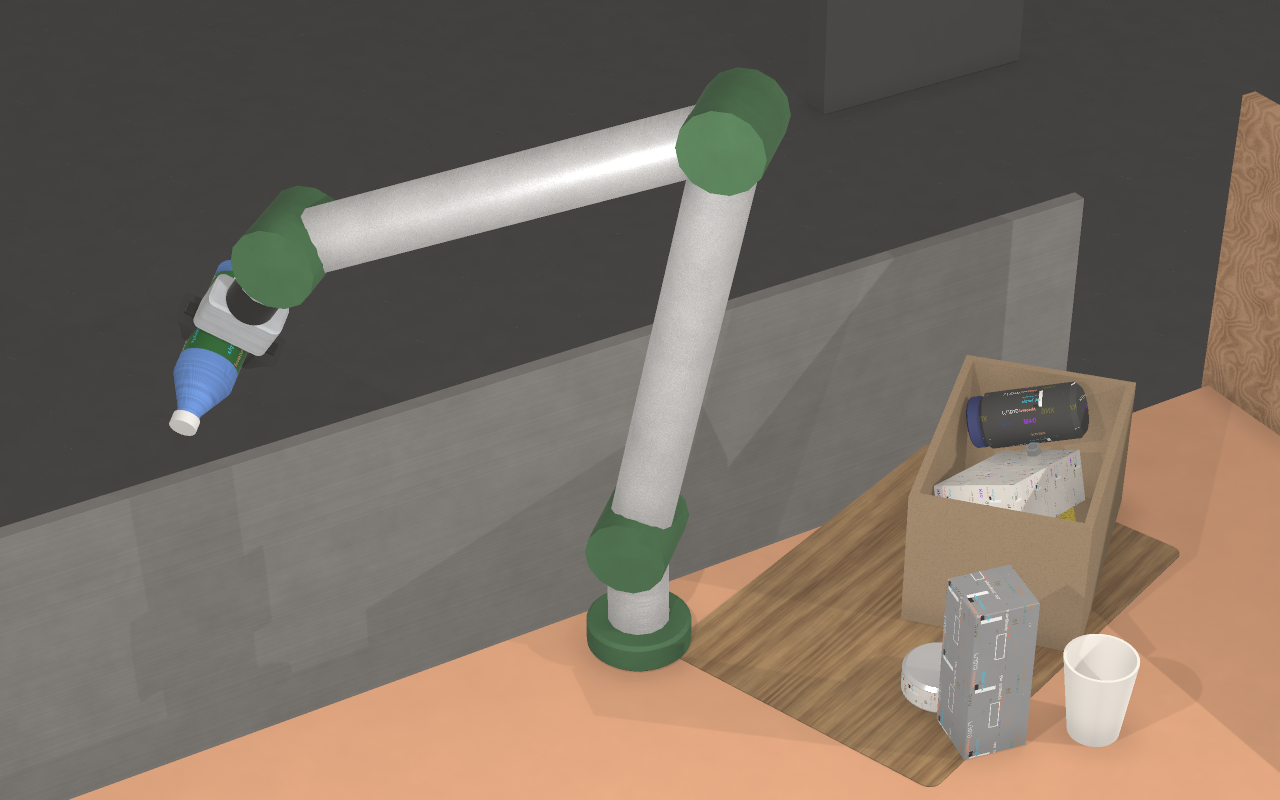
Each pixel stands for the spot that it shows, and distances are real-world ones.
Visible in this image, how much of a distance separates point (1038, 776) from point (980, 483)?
35.2 cm

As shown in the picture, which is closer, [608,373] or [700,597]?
[700,597]

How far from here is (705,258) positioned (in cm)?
232.7

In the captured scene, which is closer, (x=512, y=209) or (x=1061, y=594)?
(x=512, y=209)

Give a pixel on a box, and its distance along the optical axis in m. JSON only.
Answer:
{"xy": [987, 661], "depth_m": 2.426}

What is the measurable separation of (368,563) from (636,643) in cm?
45.2

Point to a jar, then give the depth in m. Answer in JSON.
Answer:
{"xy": [1028, 415], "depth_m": 2.752}

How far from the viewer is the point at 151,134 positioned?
5.464m

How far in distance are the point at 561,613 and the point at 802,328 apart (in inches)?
19.13

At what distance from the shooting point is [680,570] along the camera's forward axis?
10.464 feet

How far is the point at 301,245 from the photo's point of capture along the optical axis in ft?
7.708

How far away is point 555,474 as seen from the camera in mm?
2992

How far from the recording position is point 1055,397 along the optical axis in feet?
8.999

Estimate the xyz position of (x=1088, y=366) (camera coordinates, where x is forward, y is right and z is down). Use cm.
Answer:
(460.7, 86.5, -6.5)

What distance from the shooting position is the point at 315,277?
236.6 cm

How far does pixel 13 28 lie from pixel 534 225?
168.2cm

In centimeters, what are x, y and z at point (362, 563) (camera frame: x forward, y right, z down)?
(290.3, -33.7, 19.9)

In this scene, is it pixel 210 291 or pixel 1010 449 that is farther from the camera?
pixel 1010 449

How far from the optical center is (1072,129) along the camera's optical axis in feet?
17.819
